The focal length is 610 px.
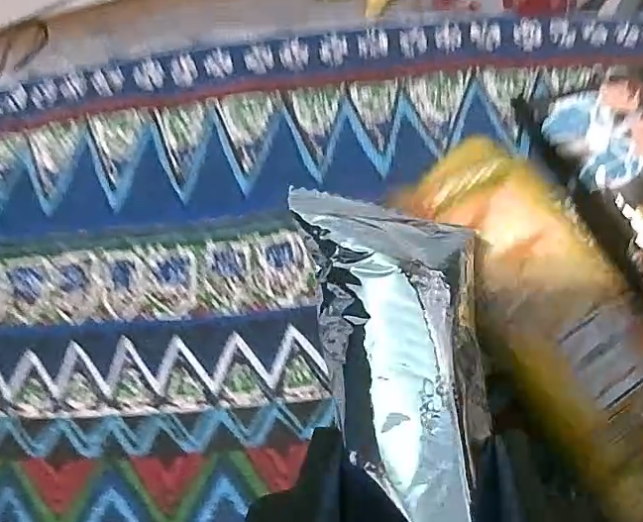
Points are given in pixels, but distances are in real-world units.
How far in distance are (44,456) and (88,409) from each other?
0.070 feet

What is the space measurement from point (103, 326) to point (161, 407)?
3.4cm

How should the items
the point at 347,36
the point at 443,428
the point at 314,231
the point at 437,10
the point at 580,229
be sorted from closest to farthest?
the point at 443,428 < the point at 314,231 < the point at 580,229 < the point at 347,36 < the point at 437,10

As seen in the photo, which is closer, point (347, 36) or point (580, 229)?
point (580, 229)

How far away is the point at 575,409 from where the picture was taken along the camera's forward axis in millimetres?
145

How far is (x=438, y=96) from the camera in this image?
0.210 meters

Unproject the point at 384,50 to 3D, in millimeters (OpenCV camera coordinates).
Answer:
(22, -78, 214)

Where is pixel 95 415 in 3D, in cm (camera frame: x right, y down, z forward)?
(-7.2, 4.7, 17.7)

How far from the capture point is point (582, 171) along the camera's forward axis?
182mm

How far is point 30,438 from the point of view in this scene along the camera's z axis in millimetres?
171

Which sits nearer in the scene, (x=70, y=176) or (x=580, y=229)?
(x=580, y=229)

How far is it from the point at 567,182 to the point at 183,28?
2.384ft

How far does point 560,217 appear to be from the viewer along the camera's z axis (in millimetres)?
168

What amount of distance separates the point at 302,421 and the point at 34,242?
0.372ft

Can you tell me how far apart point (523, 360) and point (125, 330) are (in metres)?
0.122

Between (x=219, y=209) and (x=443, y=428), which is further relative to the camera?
(x=219, y=209)

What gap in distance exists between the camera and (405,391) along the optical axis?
0.109 m

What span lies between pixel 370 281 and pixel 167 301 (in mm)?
94

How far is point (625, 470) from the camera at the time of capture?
0.135 meters

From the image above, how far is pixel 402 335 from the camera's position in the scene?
11.4 cm

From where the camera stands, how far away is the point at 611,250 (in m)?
0.176

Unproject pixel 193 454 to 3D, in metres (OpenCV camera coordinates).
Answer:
(-0.039, 0.057, 0.173)

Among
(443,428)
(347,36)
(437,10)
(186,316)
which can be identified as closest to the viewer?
(443,428)
